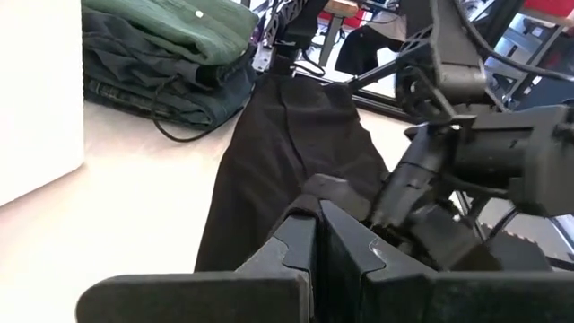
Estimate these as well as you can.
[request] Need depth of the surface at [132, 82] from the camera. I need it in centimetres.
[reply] 42.7 cm
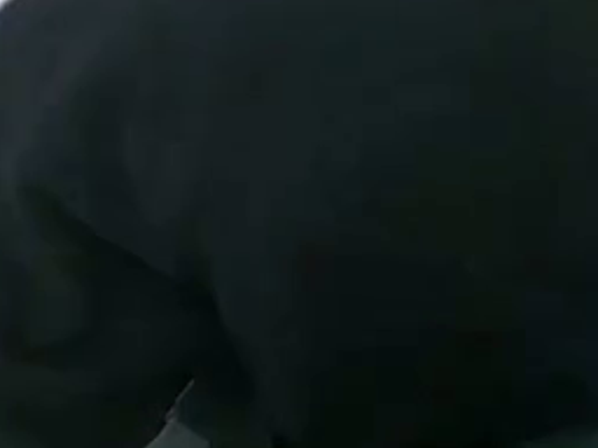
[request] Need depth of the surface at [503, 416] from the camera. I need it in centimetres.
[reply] 8.4 cm
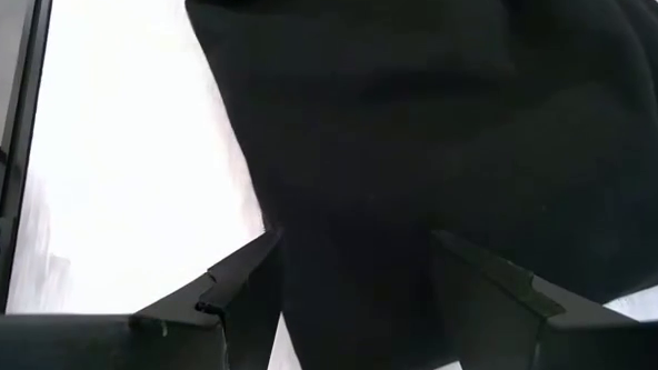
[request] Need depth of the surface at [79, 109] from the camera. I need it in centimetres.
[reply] 22.8 cm
